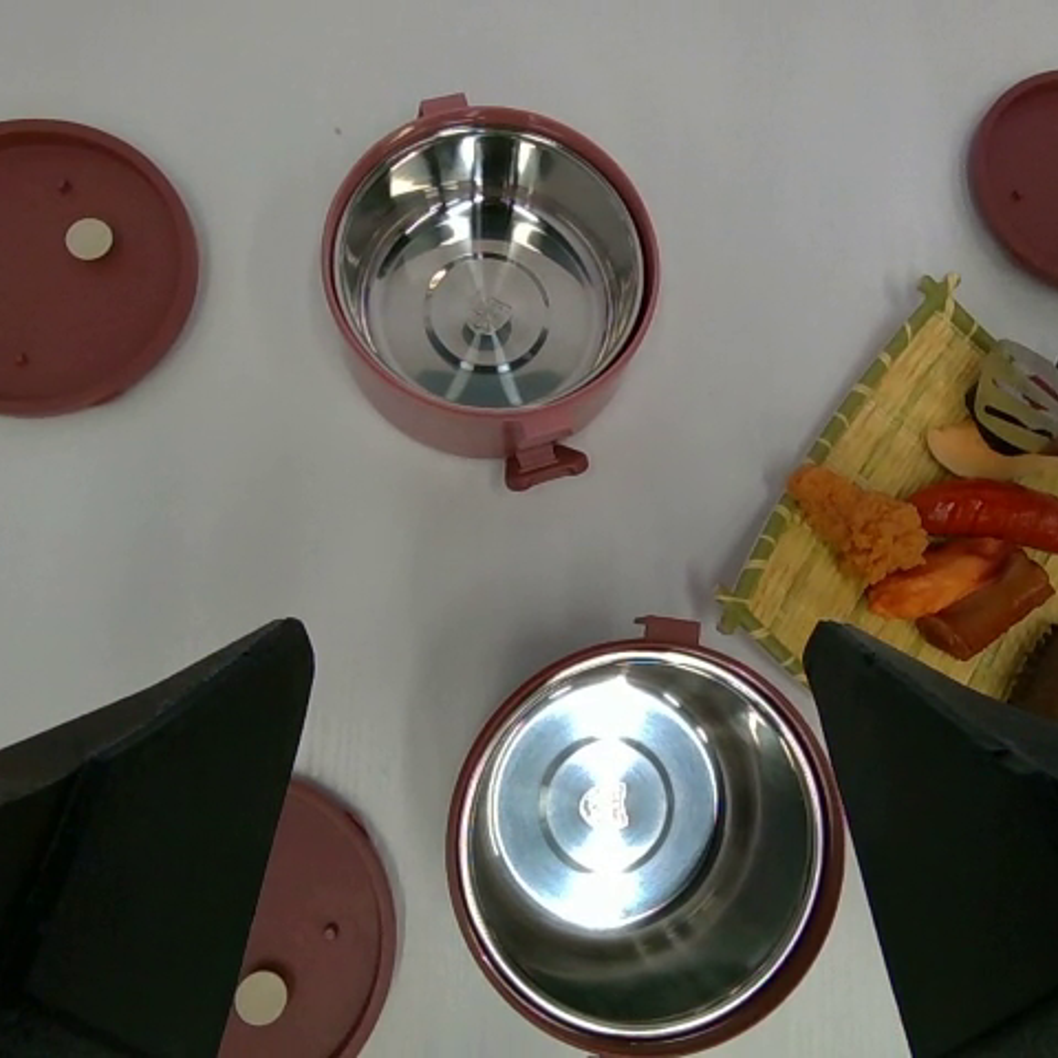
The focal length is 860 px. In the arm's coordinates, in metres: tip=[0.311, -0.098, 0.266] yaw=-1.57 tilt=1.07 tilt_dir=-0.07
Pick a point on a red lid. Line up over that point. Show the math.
Red lid: at (31, 252)
Spot straight below the gripper: (496, 689)
Offset right in the picture ~ -0.225 m
Offset up in the picture ~ 0.199 m
Picture right, in the arm's axes = (cos(yaw), sin(yaw)) = (cos(-1.57), sin(-1.57)) = (0.001, -1.000)
Picture up, in the arm's axes = (-sin(yaw), cos(yaw)) = (1.000, 0.001)
Move = offset right * picture right + offset up * picture up = -0.225 * (0.001, -1.000) + 0.199 * (1.000, 0.001) = (0.199, 0.225) m
Target = tip + move = (0.311, -0.098) + (0.199, 0.225) = (0.510, 0.127) m
Length of the move = sqrt(0.199**2 + 0.225**2) = 0.300 m
Already lined up (within 0.02 m)? 0.300 >= 0.02, so no
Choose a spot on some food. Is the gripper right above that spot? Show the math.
Food: at (873, 530)
Spot straight below the gripper: (496, 689)
Offset right in the picture ~ 0.168 m
Offset up in the picture ~ 0.072 m
Picture right, in the arm's axes = (cos(yaw), sin(yaw)) = (cos(-1.57), sin(-1.57)) = (0.001, -1.000)
Picture up, in the arm's axes = (-sin(yaw), cos(yaw)) = (1.000, 0.001)
Move = offset right * picture right + offset up * picture up = 0.168 * (0.001, -1.000) + 0.072 * (1.000, 0.001) = (0.072, -0.168) m
Target = tip + move = (0.311, -0.098) + (0.072, -0.168) = (0.383, -0.266) m
Length of the move = sqrt(0.072**2 + (-0.168)**2) = 0.183 m
Lined up (within 0.02 m)? 0.183 >= 0.02, so no
